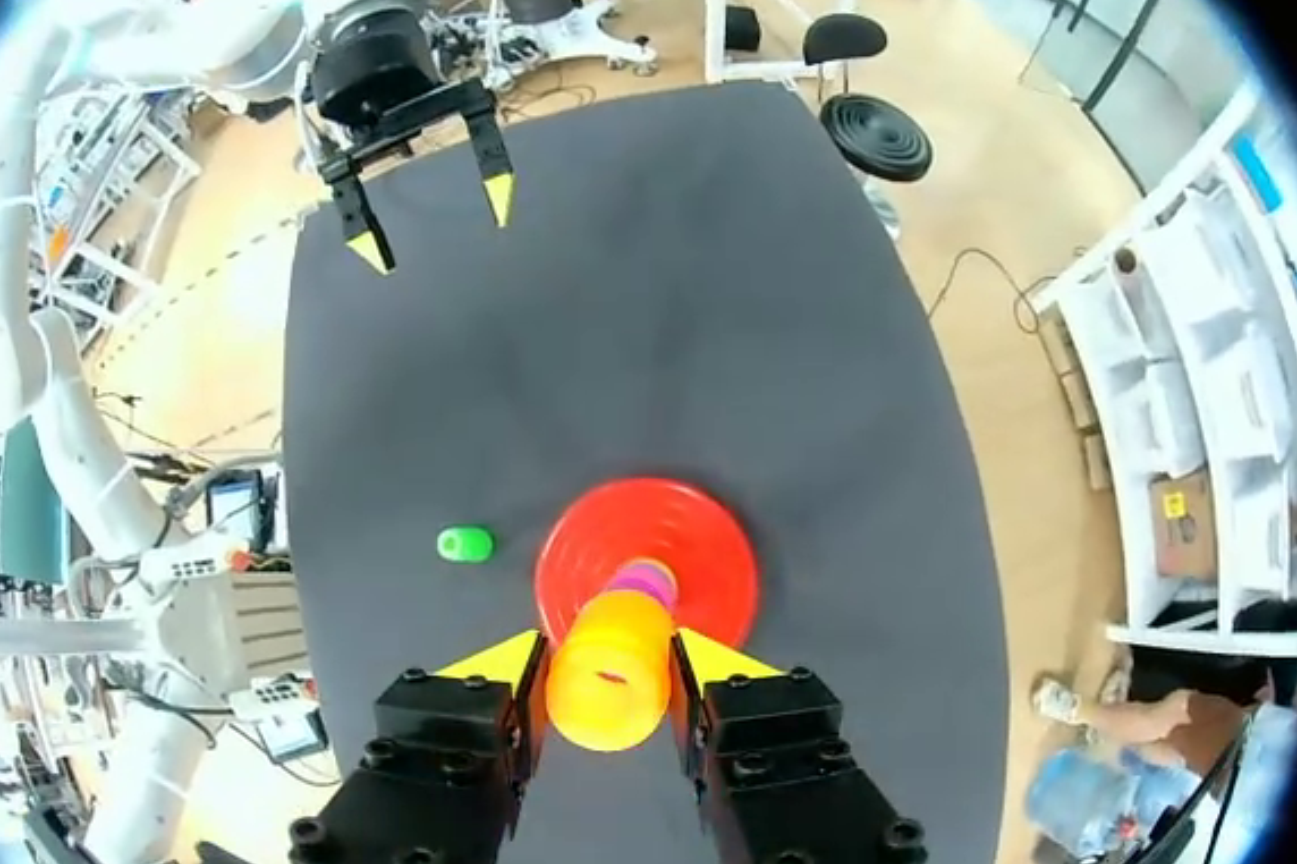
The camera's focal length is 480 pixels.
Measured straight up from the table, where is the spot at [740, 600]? about 2.0 cm
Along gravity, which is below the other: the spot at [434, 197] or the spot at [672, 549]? the spot at [434, 197]
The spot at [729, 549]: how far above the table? about 2.0 cm
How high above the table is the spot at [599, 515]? about 1.9 cm
